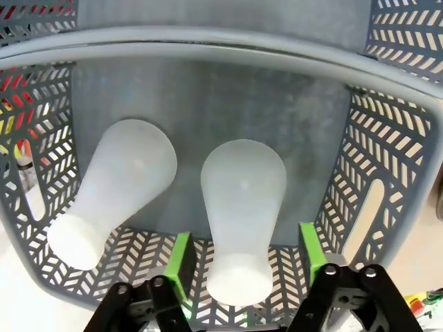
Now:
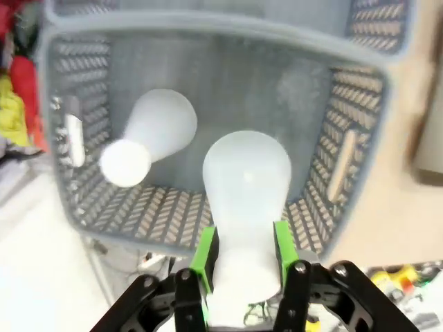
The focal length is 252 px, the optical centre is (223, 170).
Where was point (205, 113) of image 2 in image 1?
[188, 148]
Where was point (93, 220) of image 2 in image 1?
[63, 278]
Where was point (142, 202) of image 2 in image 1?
[119, 253]
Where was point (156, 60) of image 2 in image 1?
[123, 82]
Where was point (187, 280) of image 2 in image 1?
on the gripper
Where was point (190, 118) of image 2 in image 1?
[168, 158]
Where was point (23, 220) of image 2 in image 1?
hidden
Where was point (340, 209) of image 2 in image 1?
hidden
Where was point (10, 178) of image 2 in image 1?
hidden
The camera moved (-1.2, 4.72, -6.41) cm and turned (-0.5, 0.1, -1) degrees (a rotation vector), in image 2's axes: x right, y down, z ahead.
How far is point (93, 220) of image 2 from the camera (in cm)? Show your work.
Same point in image 1: (63, 278)
Lens distortion: too large to triangulate
Estimated depth ≈ 27.4 cm
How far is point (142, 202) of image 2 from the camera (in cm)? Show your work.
Same point in image 1: (119, 253)
Lens distortion: too large to triangulate
Estimated depth ≈ 32.5 cm
